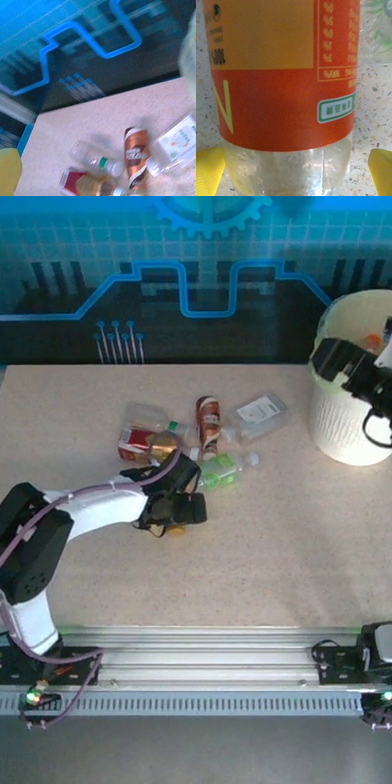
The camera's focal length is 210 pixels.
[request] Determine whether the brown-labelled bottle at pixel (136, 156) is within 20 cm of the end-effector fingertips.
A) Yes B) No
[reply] B
